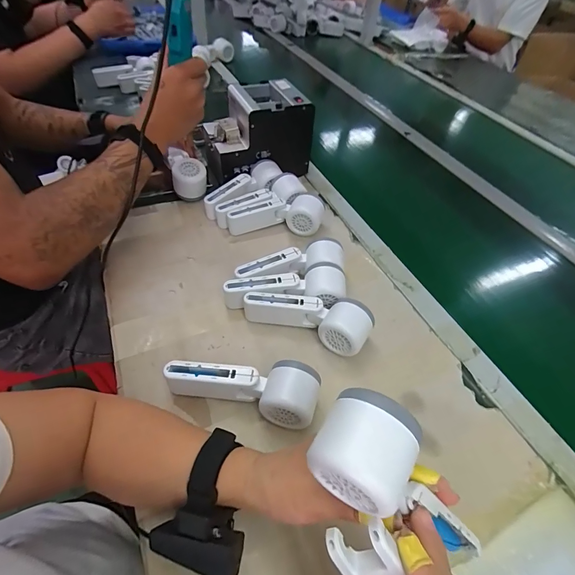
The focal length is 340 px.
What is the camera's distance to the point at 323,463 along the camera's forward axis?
0.650 feet

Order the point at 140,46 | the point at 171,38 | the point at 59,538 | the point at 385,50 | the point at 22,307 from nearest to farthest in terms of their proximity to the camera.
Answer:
the point at 59,538 → the point at 171,38 → the point at 22,307 → the point at 140,46 → the point at 385,50

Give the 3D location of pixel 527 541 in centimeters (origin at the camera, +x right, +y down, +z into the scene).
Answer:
(22.6, 23.9, 32.4)

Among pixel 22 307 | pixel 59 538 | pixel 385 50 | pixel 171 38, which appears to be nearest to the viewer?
pixel 59 538

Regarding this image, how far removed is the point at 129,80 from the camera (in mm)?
858

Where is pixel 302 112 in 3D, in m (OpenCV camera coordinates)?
(0.026, -0.302, 0.594)

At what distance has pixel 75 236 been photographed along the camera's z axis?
1.362 feet

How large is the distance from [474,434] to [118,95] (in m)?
1.017

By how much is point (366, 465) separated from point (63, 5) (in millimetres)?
1413

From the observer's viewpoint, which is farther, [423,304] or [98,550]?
[423,304]

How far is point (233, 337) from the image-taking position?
17.91 inches

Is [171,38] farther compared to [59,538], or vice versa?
[171,38]

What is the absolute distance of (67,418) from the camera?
296mm

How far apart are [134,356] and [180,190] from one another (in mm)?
309

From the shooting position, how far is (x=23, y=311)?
1.919 ft

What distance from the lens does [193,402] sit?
394 mm

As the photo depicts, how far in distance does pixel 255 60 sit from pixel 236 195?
3.405ft

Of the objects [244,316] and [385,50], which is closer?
[244,316]

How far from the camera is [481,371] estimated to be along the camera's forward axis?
44.3 cm

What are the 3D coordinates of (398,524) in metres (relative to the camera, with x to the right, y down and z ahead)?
(0.069, 0.147, 0.214)

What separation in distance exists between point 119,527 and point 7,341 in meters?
0.377

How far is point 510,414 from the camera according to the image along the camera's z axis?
405mm

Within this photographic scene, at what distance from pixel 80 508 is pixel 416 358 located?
0.464 metres
